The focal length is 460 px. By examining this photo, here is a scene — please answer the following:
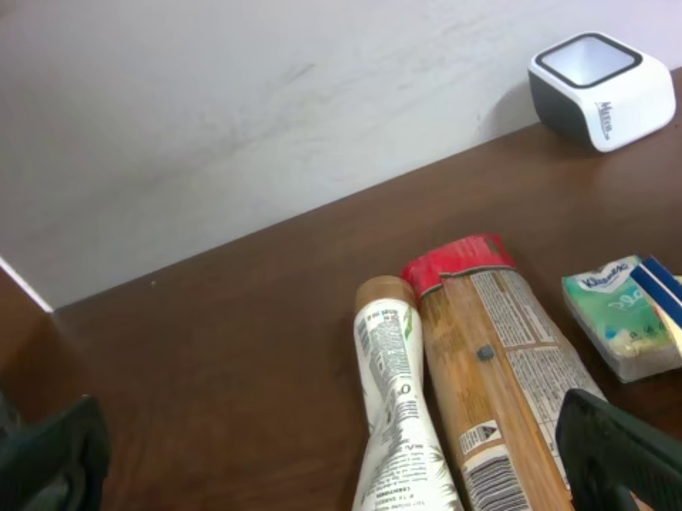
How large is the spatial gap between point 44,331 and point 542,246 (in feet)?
2.23

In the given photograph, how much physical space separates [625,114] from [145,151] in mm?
546

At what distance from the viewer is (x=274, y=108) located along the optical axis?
568mm

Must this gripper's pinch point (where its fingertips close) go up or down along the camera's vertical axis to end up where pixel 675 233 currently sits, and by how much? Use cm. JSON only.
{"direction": "up", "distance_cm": 5.0}

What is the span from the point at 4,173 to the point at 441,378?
636 mm

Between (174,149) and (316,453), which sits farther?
(174,149)

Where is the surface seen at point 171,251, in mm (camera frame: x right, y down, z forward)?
(-249, -5, 672)

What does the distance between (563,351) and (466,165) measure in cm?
34.6

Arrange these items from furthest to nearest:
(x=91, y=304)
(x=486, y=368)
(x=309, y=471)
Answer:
(x=91, y=304)
(x=309, y=471)
(x=486, y=368)

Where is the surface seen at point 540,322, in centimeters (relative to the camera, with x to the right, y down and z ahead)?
(11.9, 4.0, 27.5)

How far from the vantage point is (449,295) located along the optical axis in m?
0.32

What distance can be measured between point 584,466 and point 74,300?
0.78 meters

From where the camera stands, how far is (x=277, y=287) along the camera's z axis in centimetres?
50.1

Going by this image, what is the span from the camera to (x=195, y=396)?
40.0cm

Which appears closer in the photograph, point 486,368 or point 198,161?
point 486,368

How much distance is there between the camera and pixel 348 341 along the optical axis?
1.245 ft

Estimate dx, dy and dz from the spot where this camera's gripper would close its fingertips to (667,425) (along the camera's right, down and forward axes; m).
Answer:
(0.164, 0.051, 0.133)

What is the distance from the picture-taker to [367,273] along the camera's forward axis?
0.45 m

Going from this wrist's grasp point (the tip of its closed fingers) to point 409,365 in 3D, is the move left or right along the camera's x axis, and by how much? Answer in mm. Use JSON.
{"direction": "right", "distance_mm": 43}

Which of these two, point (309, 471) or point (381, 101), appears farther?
point (381, 101)

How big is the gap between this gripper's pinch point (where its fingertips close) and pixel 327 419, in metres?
0.24

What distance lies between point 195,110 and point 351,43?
0.677ft

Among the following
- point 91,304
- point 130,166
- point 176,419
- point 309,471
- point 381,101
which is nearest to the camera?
point 309,471

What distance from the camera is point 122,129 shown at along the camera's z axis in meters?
0.58

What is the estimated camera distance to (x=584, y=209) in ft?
1.30

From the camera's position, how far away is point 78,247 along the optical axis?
66.6 cm

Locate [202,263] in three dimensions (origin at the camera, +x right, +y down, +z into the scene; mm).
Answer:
(-194, 11, 643)
